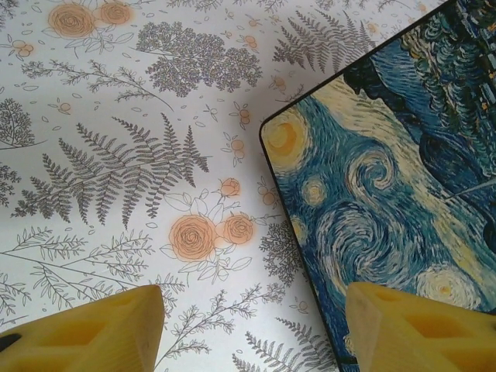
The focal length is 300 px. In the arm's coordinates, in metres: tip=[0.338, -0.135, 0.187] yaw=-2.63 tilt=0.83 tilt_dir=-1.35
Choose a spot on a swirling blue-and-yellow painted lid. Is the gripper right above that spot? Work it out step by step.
Swirling blue-and-yellow painted lid: pixel (395, 209)
Going straight down, the gripper lands at: (195, 295)
Gap right in the picture ~ 0.113 m
Gap up in the picture ~ 0.050 m
Picture right, in the arm's axes = (cos(yaw), sin(yaw)) = (cos(-2.63), sin(-2.63)) = (-0.872, -0.490)
Picture up, in the arm's axes = (-sin(yaw), cos(yaw)) = (0.490, -0.872)
Move = gap right * picture right + gap up * picture up = 0.113 * (-0.872, -0.490) + 0.050 * (0.490, -0.872) = (-0.074, -0.099) m
Target = tip + move = (0.338, -0.135) + (-0.074, -0.099) = (0.264, -0.234) m
Distance to move = sqrt((-0.074)**2 + (-0.099)**2) = 0.124 m
Lined up (within 0.02 m)? 0.124 >= 0.02, so no
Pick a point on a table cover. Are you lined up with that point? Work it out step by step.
Table cover: pixel (155, 155)
Going straight down, the gripper lands at: (195, 295)
Gap right in the picture ~ -0.042 m
Gap up in the picture ~ 0.120 m
Picture right, in the arm's axes = (cos(yaw), sin(yaw)) = (cos(-2.63), sin(-2.63)) = (-0.872, -0.490)
Picture up, in the arm's axes = (-sin(yaw), cos(yaw)) = (0.490, -0.872)
Move = gap right * picture right + gap up * picture up = -0.042 * (-0.872, -0.490) + 0.120 * (0.490, -0.872) = (0.095, -0.084) m
Target = tip + move = (0.338, -0.135) + (0.095, -0.084) = (0.433, -0.219) m
Distance to move = sqrt(0.095**2 + (-0.084)**2) = 0.127 m
Lined up (within 0.02 m)? 0.127 >= 0.02, so no
